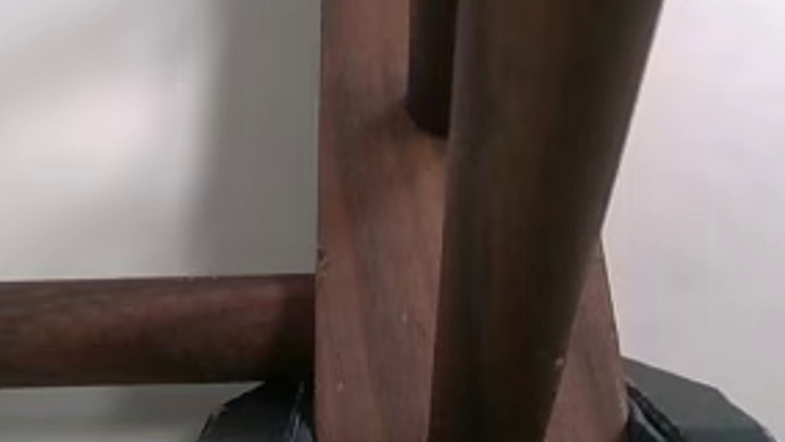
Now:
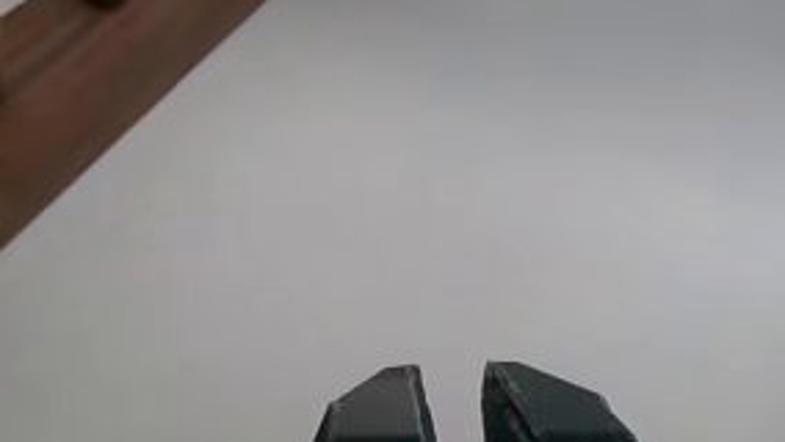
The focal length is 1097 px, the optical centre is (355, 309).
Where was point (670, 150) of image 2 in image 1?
out of view
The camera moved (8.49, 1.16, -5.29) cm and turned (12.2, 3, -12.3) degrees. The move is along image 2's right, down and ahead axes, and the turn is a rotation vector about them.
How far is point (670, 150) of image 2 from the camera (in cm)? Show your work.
Same point in image 1: out of view, so can't triangulate
Estimated depth ~ 23.6 cm
